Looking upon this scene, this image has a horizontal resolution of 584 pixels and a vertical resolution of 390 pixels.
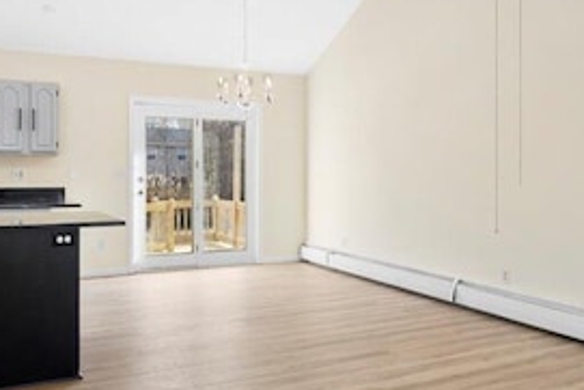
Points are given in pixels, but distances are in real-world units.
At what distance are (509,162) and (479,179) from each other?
42 centimetres

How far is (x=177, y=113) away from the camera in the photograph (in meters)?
8.19

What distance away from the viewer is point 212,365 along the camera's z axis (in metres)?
4.08

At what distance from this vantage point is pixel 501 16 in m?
5.07

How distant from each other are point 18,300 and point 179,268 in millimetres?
4405

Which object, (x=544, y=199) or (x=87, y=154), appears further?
(x=87, y=154)

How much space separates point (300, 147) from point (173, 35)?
242 centimetres

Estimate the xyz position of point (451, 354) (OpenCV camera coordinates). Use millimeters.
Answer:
(1107, 1084, 4139)

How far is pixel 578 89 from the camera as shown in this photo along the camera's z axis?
435 centimetres

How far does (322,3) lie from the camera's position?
6.97 meters

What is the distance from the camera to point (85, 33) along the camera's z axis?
23.4 ft

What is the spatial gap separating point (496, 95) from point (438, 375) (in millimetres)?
2608

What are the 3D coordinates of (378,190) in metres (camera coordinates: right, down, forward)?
(1.03, -0.06, 7.02)

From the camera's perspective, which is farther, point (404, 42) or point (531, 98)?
point (404, 42)

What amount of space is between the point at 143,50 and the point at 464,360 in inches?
215

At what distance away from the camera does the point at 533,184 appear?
4.80m

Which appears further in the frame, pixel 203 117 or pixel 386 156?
pixel 203 117

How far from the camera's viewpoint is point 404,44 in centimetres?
645

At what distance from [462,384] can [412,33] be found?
3947mm

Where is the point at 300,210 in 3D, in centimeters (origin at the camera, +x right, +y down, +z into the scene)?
(17, 20, 883)

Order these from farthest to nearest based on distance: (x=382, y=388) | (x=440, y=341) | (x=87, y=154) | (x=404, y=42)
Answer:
(x=87, y=154), (x=404, y=42), (x=440, y=341), (x=382, y=388)

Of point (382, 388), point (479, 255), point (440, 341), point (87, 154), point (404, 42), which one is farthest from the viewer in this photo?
point (87, 154)

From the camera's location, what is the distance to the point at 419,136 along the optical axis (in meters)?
6.24
